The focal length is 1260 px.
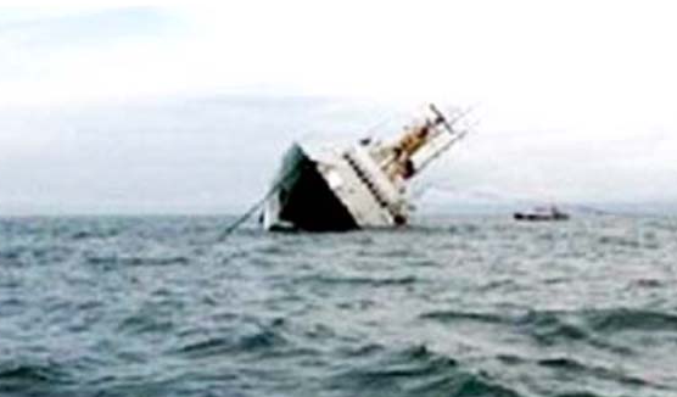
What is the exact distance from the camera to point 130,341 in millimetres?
18114

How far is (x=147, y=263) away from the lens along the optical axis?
38384mm

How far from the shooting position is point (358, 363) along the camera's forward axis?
15.5m

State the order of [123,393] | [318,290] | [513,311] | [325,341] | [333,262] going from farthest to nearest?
[333,262] > [318,290] > [513,311] > [325,341] > [123,393]

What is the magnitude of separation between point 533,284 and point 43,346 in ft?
43.0

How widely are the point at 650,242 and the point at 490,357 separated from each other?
40.8 m

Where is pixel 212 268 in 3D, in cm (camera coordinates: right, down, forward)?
(-348, 193, 3484)

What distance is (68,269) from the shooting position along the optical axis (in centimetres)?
3552

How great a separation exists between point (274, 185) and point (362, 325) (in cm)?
3744

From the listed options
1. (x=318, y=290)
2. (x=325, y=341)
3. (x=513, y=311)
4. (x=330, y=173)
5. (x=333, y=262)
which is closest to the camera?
(x=325, y=341)

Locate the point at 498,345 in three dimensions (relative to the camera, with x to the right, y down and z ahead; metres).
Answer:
(2.19, 2.01, 17.22)

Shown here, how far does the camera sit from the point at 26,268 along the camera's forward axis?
3634 cm

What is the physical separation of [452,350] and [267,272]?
16058 mm

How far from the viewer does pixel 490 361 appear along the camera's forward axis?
51.2ft

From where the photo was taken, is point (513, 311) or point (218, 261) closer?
point (513, 311)

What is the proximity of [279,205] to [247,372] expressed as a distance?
41579mm

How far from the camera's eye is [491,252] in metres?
44.3

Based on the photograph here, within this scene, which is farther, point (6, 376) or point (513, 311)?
point (513, 311)

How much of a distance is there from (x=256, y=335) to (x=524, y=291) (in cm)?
904

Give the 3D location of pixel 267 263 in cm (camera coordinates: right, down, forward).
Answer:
(-202, 185, 3580)

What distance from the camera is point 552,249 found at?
157ft

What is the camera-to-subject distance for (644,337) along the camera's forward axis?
18.0m
